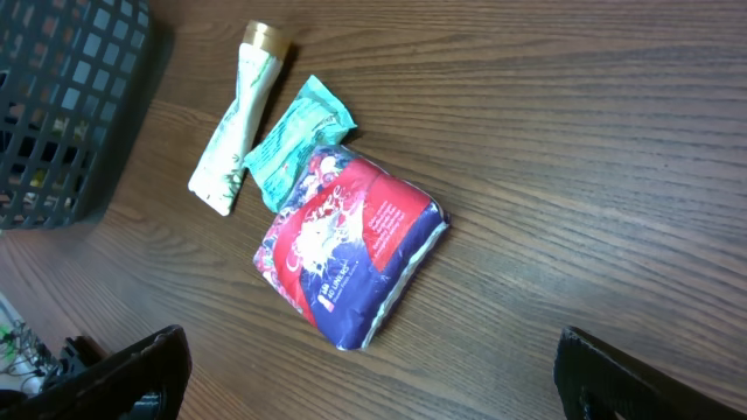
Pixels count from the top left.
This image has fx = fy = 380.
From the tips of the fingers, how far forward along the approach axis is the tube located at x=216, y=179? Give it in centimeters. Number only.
33
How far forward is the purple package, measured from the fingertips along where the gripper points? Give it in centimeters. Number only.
18
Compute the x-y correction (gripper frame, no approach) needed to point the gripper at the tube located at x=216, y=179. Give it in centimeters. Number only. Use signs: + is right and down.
-18, 8
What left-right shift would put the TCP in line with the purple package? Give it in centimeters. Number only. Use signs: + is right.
-1
